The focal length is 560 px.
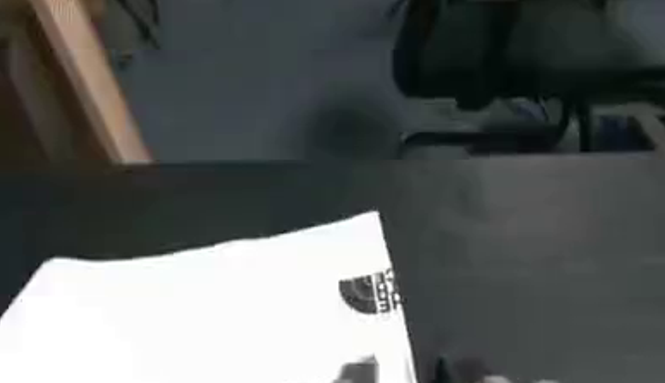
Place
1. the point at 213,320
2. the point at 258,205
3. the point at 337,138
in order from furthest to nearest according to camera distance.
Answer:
1. the point at 337,138
2. the point at 258,205
3. the point at 213,320

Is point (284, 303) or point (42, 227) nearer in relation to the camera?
point (284, 303)

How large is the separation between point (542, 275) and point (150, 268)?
188 millimetres

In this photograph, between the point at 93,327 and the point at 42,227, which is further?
the point at 42,227

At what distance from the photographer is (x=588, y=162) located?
304mm

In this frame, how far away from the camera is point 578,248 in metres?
0.25

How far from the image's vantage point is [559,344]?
0.685 ft

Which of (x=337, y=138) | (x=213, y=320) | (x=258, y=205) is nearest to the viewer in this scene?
(x=213, y=320)

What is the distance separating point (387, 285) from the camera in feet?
0.82

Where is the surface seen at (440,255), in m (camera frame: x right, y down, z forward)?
(0.052, 0.030, 0.261)

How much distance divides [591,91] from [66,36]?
105.1 cm

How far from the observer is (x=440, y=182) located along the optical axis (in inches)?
12.14

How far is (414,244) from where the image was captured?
0.27 metres

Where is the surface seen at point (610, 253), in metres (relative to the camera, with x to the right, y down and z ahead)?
(0.128, 0.028, 0.245)

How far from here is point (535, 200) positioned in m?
0.28

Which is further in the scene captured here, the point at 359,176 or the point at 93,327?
the point at 359,176

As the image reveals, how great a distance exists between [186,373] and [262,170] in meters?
0.15

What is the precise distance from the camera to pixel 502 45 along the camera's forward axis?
3.906 ft

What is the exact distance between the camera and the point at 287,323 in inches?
9.51

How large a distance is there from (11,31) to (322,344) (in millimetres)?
959

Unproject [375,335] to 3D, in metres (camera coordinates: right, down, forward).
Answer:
(0.018, 0.060, 0.228)

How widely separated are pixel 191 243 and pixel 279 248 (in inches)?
1.93

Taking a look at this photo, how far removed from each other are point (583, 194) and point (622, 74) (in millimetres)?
1142
